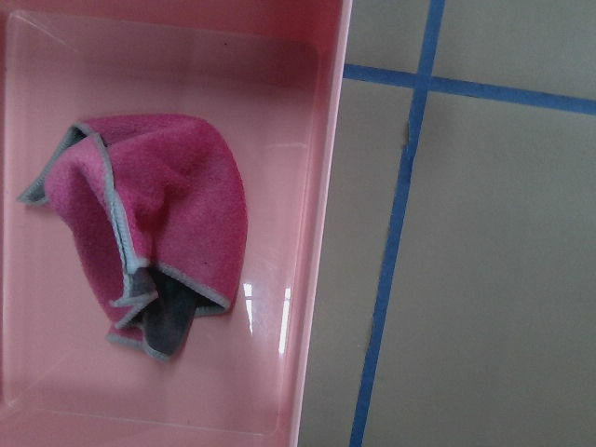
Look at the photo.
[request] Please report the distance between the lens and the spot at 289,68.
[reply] Roughly 30.6 cm
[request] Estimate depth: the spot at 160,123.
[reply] Roughly 29.8 cm
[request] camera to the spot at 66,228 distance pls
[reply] Roughly 32.4 cm
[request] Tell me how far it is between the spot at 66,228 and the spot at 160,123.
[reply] Roughly 11.1 cm
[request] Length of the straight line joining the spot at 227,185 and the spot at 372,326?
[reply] Roughly 15.5 cm
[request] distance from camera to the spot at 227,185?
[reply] Roughly 30.3 cm
